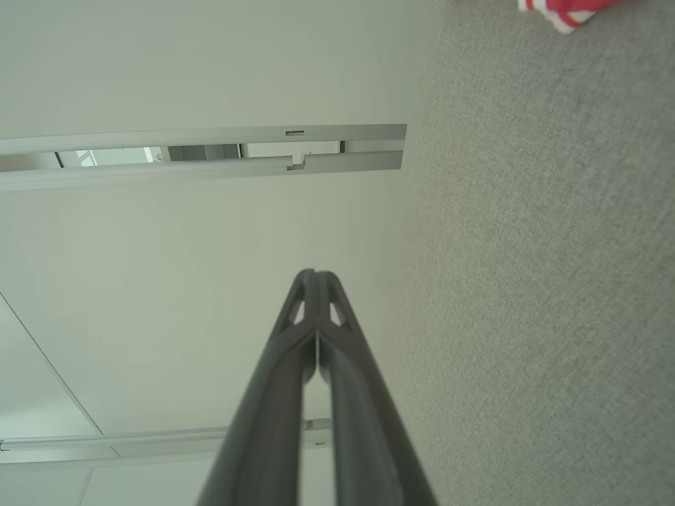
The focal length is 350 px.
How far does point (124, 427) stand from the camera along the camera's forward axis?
1212 millimetres

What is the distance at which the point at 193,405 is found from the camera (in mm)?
1169

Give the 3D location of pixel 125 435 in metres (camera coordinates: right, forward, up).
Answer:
(-0.807, 1.243, -0.699)

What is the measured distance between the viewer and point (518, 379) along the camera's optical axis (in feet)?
0.686

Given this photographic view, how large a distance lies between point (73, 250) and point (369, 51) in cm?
79.0

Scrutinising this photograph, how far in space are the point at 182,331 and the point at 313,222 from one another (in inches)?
20.15

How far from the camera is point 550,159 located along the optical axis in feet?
0.576

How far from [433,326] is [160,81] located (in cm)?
61.0

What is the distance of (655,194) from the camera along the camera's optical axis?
0.129m

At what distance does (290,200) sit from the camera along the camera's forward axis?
0.763 metres

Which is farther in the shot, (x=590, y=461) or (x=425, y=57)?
(x=425, y=57)

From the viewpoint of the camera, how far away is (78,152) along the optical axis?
651 mm

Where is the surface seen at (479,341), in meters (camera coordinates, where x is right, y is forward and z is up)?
(0.096, 0.247, -0.061)

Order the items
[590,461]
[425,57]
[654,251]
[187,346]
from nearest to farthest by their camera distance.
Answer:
[654,251] < [590,461] < [425,57] < [187,346]

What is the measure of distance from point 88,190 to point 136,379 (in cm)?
66.2

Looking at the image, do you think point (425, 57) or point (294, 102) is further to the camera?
point (294, 102)

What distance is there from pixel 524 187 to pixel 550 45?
6.8cm

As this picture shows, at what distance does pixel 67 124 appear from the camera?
1.981 ft

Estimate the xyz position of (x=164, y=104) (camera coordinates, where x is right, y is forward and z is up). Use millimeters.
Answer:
(-320, 610, 276)

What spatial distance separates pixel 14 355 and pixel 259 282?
0.802 metres

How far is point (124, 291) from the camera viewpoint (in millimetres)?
856

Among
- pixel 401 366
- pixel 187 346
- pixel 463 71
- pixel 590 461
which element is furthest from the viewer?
pixel 187 346
